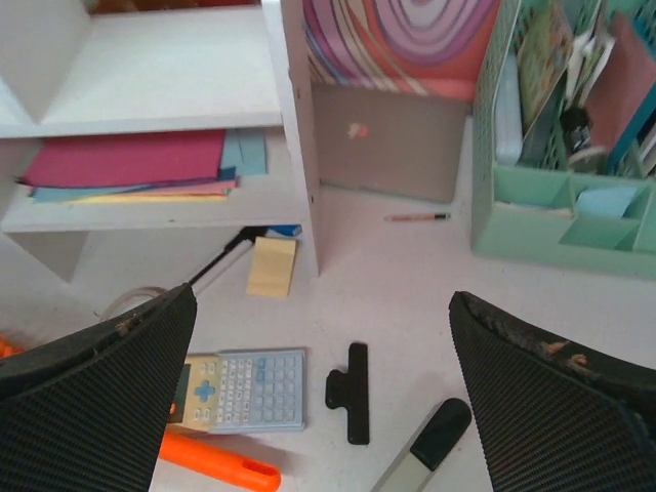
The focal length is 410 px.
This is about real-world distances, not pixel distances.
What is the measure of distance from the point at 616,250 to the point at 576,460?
1.487 ft

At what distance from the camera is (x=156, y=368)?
0.118 meters

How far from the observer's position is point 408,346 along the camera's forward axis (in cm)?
44.4

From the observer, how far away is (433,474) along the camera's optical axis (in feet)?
1.220

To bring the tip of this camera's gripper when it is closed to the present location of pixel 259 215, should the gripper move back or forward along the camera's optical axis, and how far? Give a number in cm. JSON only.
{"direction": "forward", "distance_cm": 25.2}

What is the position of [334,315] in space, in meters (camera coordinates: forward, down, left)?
(0.469, 0.075, -0.009)

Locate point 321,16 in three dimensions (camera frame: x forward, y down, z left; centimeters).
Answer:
(62.0, -35.9, 0.9)

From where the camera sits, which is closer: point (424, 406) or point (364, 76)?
point (424, 406)

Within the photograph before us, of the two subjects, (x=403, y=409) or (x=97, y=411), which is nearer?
(x=97, y=411)

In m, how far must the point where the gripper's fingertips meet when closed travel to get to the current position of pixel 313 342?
0.315

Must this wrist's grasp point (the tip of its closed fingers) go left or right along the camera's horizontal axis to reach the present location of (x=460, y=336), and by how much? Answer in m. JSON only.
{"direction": "right", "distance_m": 0.048}

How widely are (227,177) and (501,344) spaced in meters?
0.360

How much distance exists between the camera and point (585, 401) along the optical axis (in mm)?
73

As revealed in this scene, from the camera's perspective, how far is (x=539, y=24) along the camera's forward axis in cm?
48.6

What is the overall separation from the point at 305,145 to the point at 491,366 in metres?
0.281

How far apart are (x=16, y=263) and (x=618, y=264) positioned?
74.8cm

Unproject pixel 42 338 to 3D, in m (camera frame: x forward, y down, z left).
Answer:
(0.475, 0.104, 0.336)

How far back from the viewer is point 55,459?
0.246 feet

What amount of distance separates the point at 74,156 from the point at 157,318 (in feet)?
1.354

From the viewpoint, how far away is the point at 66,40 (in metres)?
0.331

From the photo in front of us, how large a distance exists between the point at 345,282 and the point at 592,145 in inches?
14.22

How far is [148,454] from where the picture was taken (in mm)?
113

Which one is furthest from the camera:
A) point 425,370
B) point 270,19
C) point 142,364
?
point 425,370

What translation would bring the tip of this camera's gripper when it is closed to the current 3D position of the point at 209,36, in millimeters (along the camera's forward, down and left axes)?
(201, -203, 100)

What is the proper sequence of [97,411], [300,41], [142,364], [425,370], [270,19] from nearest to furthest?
[97,411], [142,364], [270,19], [300,41], [425,370]

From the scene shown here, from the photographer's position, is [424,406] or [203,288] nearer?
[424,406]

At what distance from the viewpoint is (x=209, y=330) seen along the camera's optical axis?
1.537 ft
